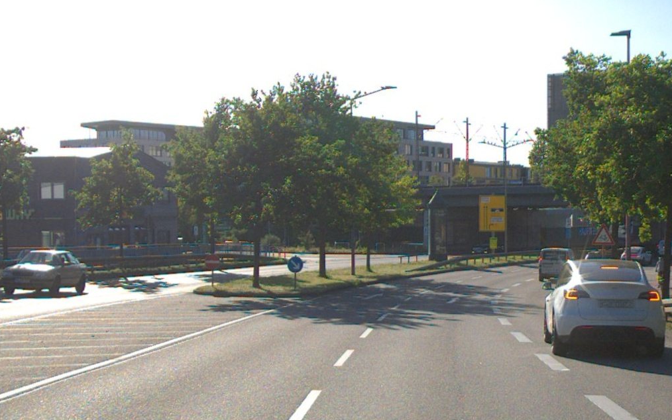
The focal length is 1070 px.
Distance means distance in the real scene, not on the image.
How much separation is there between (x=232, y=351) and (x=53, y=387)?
5910 mm

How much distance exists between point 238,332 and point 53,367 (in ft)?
25.3

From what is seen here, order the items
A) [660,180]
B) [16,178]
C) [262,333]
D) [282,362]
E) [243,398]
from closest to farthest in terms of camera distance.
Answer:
[243,398]
[282,362]
[262,333]
[660,180]
[16,178]

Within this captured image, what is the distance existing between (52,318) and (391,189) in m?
30.1

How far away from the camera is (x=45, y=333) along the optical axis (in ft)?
70.7

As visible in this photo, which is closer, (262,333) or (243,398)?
(243,398)

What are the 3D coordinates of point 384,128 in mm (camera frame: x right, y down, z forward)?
(2530, -4016, 55572)

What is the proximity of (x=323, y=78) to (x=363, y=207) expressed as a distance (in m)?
7.11

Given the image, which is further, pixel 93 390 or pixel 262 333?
pixel 262 333

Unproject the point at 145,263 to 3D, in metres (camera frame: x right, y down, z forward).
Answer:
(-9.91, 2.74, 57.30)

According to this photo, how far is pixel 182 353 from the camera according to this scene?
706 inches

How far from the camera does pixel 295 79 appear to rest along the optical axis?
55.2 m

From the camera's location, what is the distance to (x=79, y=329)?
22588 mm

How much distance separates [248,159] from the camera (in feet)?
131

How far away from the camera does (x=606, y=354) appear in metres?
18.5

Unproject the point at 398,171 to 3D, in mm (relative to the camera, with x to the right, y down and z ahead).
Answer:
(3736, -2182, 64133)

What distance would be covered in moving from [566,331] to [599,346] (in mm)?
612

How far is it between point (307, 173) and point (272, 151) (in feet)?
5.44

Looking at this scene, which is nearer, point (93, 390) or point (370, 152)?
point (93, 390)

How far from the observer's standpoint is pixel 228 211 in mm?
40411

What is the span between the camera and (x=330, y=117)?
51877 mm

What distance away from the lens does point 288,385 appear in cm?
1340

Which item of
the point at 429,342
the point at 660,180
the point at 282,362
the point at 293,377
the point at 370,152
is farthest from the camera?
the point at 370,152
